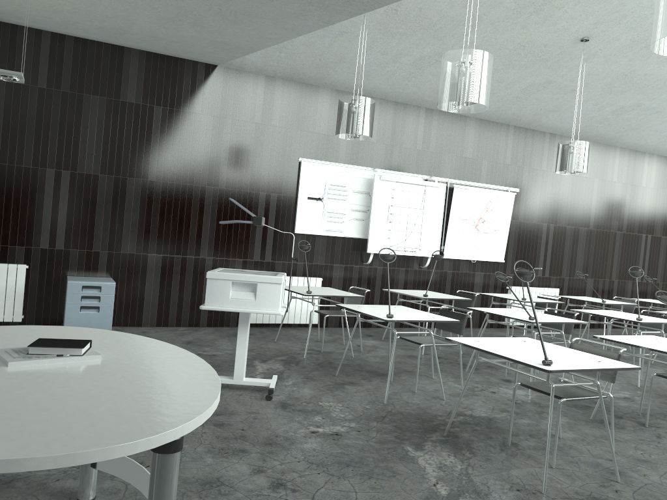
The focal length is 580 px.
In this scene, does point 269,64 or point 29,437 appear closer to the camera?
point 29,437

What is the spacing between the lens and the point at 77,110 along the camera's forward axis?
255 inches

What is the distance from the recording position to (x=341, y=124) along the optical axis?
18.2 feet

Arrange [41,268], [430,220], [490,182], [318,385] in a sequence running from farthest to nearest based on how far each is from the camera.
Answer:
[490,182] → [430,220] → [41,268] → [318,385]

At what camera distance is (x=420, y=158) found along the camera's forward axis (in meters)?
8.46

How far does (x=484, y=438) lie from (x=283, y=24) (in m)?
3.28

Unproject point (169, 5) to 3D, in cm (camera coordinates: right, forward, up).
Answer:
(-121, 425, 180)

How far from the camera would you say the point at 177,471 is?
5.10 feet

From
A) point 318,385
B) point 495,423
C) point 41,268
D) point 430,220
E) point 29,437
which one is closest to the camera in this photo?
point 29,437

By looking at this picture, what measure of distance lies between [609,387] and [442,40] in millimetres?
4269

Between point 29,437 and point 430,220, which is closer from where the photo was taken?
point 29,437

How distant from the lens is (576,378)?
5916mm

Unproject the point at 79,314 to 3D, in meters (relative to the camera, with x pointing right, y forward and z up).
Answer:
(-2.67, 6.07, -0.68)

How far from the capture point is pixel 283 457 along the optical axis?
3.24 m

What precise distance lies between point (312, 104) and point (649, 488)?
19.4 feet

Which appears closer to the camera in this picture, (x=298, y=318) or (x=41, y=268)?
(x=41, y=268)

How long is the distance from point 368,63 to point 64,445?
6709 mm

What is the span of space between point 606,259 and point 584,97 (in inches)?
127

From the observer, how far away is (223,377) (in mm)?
4527

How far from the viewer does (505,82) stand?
788cm

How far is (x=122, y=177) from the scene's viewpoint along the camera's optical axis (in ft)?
22.0

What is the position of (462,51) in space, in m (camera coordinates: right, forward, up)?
(0.89, 4.01, 1.38)

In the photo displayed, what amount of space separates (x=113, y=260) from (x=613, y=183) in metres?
8.38
